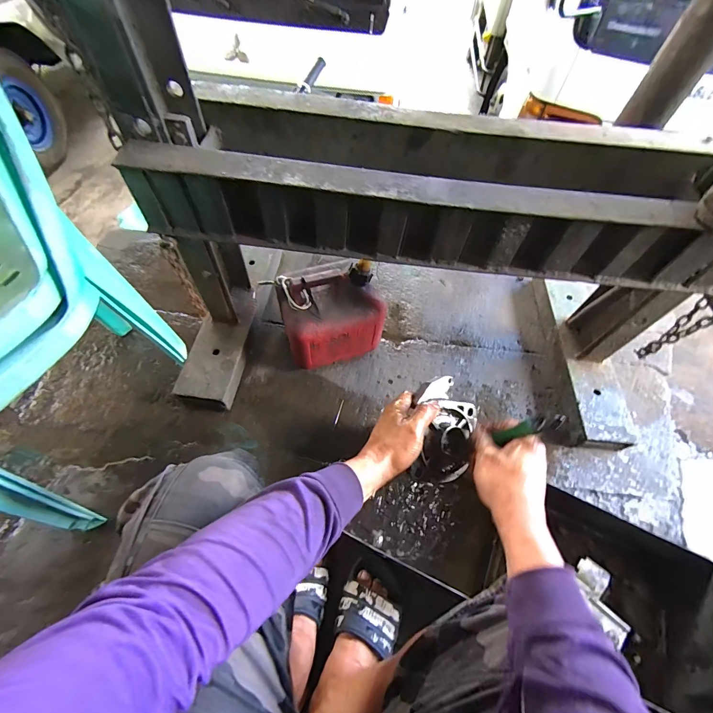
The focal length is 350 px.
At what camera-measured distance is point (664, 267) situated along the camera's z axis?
1.910 feet

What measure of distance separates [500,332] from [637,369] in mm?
399

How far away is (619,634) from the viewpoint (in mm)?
594

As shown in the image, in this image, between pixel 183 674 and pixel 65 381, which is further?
pixel 65 381

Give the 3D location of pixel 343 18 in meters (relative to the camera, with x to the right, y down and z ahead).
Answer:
(-0.065, -1.674, 1.721)

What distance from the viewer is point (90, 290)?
21.31 inches

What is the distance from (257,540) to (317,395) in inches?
24.25

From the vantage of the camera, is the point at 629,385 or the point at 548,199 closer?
the point at 548,199

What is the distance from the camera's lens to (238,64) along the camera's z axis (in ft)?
6.12

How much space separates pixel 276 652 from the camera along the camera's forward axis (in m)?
0.35

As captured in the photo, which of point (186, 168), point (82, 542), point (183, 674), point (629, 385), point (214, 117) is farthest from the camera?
point (629, 385)

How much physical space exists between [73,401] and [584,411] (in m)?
1.27

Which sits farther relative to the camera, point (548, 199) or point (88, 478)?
point (88, 478)

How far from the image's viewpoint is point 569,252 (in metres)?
0.56

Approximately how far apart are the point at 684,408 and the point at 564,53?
2046 mm

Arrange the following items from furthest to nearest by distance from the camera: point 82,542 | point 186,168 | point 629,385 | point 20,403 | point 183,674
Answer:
point 629,385 → point 20,403 → point 82,542 → point 186,168 → point 183,674

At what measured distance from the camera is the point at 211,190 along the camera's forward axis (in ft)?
1.73

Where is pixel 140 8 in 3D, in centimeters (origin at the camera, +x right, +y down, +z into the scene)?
(-31.4, -50.6, 50.5)

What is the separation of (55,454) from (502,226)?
3.448ft

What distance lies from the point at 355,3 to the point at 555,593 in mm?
2495

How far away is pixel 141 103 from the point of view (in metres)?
0.49

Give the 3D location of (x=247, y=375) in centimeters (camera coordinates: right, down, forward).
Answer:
(-29.4, 5.2, 93.9)

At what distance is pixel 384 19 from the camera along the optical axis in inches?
69.99
